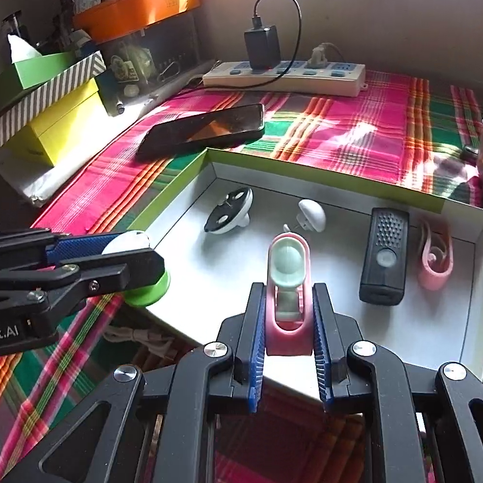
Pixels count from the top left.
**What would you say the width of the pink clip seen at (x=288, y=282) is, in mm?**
About 17mm.

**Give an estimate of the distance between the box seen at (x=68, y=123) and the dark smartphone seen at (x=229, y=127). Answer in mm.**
About 306mm.

